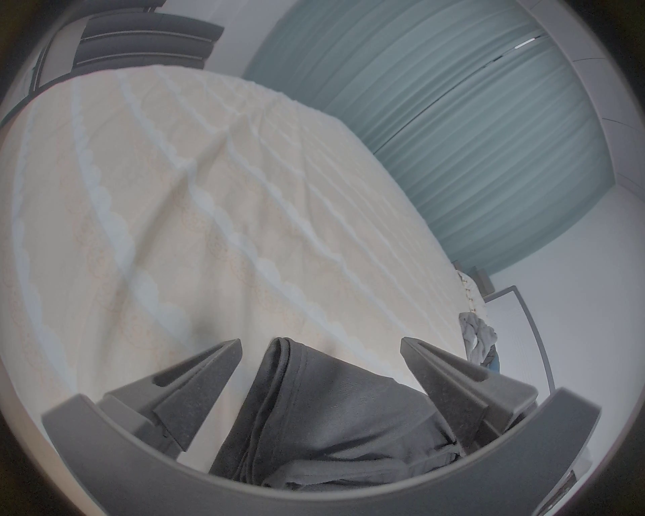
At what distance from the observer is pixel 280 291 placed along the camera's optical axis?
0.139 metres

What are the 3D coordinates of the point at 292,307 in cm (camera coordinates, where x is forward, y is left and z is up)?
(14.0, 2.4, -4.0)

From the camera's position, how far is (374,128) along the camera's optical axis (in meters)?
1.165

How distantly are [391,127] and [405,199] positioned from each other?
2.360 ft

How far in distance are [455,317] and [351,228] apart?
1.920 ft

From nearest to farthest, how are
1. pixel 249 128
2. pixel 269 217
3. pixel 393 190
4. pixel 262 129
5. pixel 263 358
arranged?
pixel 263 358 → pixel 269 217 → pixel 249 128 → pixel 262 129 → pixel 393 190

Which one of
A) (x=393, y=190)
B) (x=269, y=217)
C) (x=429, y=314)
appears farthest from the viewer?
(x=393, y=190)

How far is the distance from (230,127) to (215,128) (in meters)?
0.026

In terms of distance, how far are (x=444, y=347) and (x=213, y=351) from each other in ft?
1.519

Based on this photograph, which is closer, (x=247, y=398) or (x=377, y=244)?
(x=247, y=398)

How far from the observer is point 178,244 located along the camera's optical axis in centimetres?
9.8

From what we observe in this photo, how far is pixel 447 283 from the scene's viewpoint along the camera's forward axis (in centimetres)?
68.3

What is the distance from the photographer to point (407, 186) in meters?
1.322

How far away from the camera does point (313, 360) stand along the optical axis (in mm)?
122

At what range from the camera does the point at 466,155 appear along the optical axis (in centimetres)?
98.8

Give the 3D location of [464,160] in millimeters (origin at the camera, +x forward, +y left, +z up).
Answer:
(1019, -1128, 771)

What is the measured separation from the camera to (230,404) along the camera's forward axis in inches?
3.01

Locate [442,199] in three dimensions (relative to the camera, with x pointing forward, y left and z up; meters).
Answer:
(1.257, -1.028, 0.504)

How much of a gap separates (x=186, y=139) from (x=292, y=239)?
0.160 m

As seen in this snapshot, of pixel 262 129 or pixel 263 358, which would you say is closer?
pixel 263 358

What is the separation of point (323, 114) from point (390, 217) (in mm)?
694

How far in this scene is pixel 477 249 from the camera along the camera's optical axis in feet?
4.434

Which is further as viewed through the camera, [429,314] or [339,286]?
[429,314]
